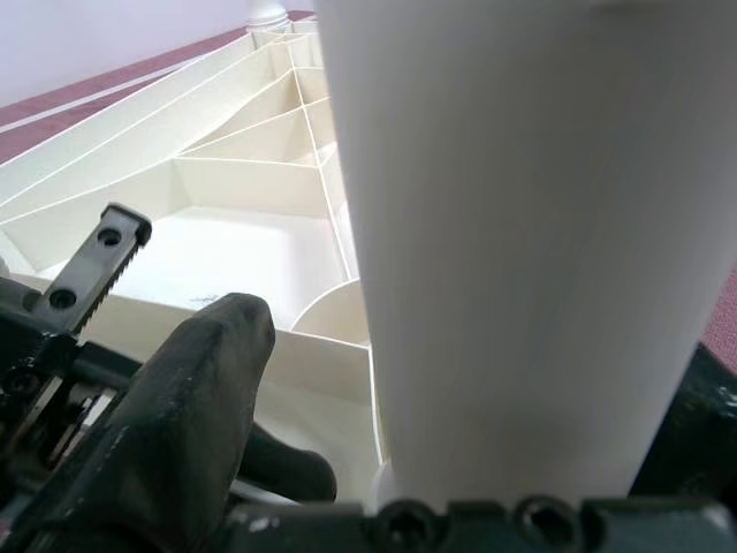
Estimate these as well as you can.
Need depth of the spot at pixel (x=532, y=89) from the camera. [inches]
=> The spot at pixel (x=532, y=89) sits about 1.6in away.
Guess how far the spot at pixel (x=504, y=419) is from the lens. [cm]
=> Looks like 6.2cm.
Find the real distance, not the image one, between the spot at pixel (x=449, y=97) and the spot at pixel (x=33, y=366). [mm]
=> ~122mm
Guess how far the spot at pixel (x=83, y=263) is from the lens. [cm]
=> Close to 13.4cm.
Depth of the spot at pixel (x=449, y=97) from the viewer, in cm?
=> Around 4.2cm.
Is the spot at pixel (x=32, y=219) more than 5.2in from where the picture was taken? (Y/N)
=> Y.
